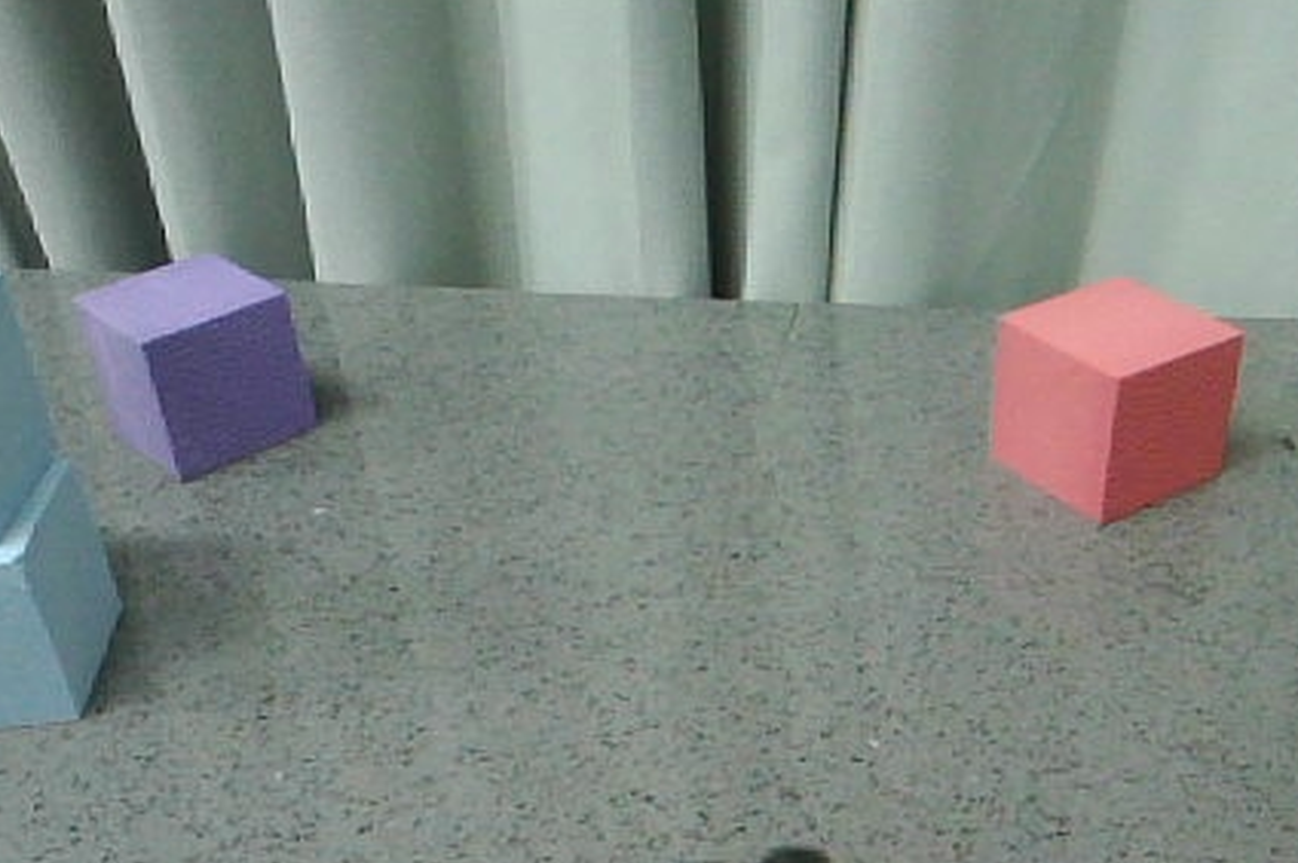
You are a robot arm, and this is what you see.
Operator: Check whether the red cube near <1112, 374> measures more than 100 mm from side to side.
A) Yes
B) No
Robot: B
